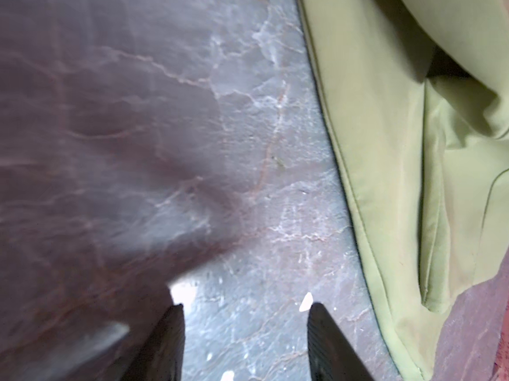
gripper lateral delta to the cloth at column 463, row 172: right: 153 mm
fingertip advance needed to reach the cloth at column 463, row 172: 114 mm
